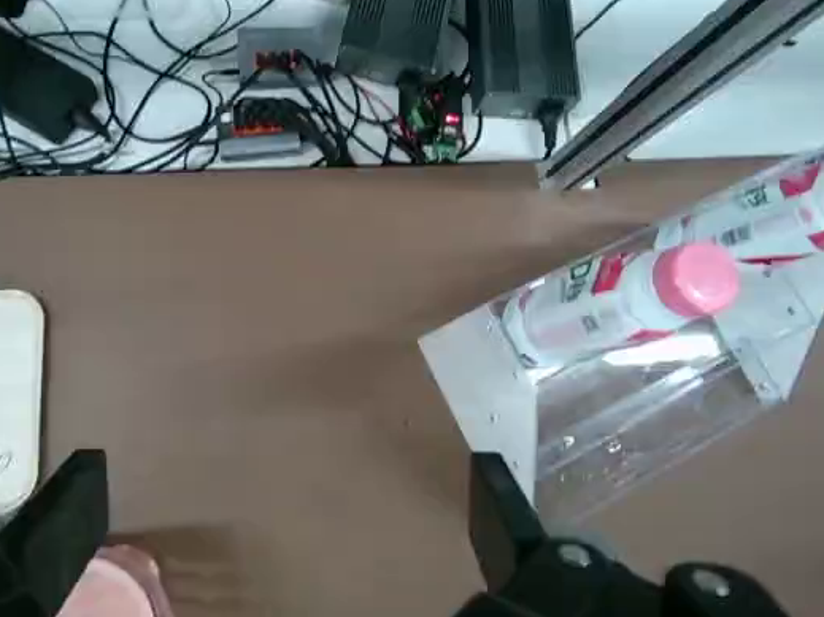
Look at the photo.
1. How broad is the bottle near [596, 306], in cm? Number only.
5.6
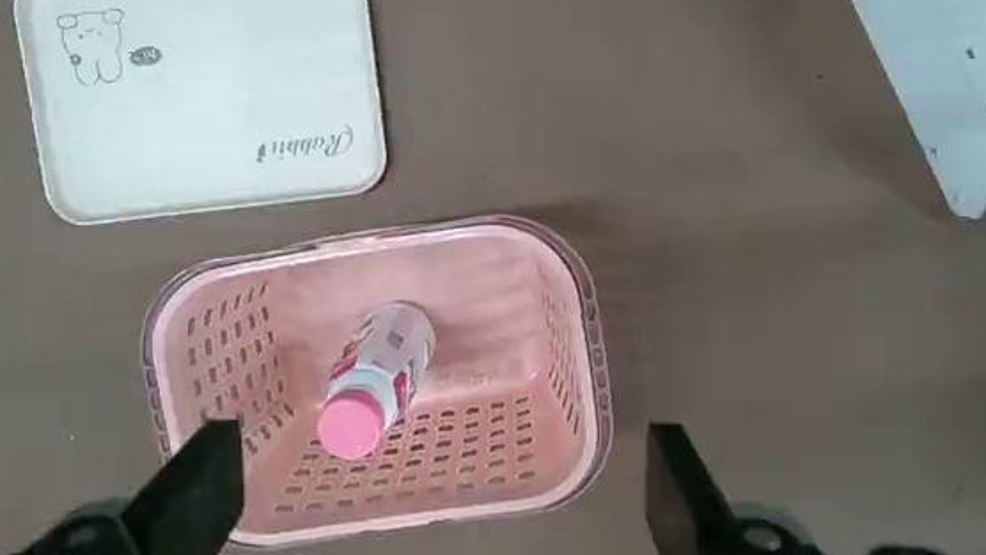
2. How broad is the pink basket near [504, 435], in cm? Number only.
20.0
